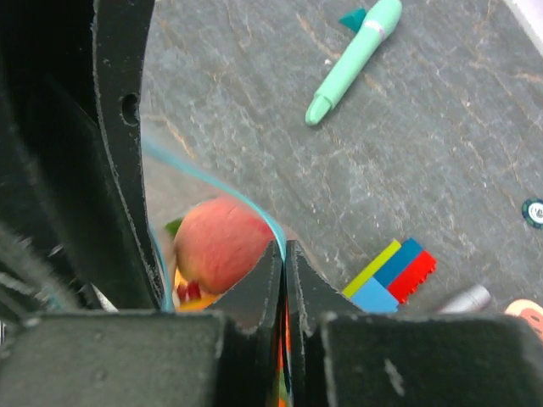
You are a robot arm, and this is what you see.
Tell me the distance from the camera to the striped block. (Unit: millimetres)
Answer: 380 mm.
